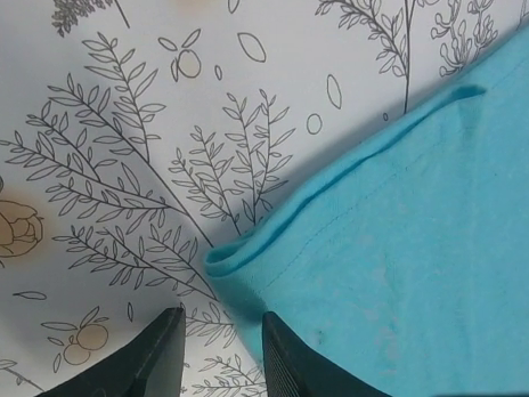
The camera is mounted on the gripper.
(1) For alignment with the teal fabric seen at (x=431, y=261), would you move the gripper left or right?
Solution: right
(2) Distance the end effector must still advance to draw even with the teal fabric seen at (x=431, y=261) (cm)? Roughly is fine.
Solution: about 4 cm
